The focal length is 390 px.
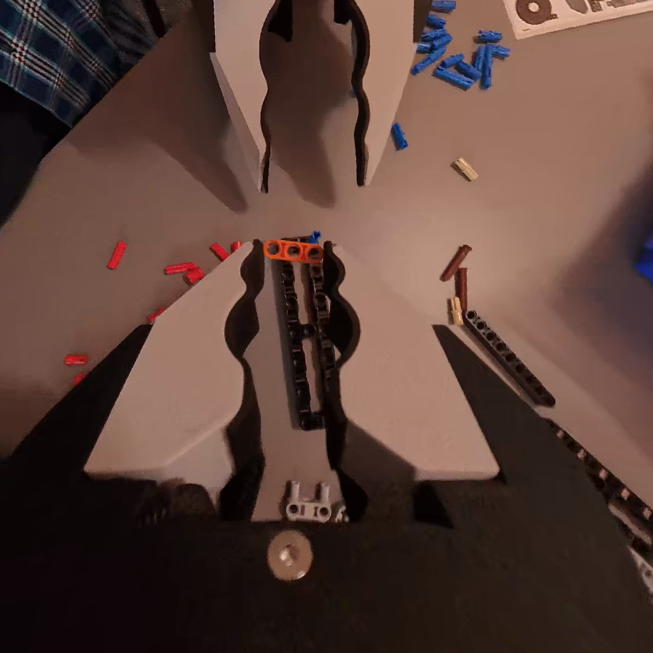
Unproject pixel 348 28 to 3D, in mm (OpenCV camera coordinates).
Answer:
(13, -183, 221)

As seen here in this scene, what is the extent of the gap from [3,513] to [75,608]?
2.2 centimetres

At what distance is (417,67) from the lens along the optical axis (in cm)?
22.3

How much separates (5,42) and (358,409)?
0.204m

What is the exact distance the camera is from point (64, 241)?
194 millimetres

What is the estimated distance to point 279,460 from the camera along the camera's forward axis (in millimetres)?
215

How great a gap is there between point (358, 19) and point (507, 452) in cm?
16.1

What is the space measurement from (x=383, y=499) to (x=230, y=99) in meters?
0.163

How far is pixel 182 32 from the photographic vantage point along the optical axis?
0.667 feet

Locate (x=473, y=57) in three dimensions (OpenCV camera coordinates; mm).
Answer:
(91, -169, 235)

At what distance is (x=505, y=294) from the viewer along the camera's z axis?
0.780 feet

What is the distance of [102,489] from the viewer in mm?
61

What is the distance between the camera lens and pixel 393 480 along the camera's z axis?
7.1 centimetres

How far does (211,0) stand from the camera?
0.132 meters

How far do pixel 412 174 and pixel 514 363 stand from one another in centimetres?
12.2

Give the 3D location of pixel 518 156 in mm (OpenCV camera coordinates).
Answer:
(116, -106, 240)

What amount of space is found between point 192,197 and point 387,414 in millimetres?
179

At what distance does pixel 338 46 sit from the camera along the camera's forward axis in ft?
0.721
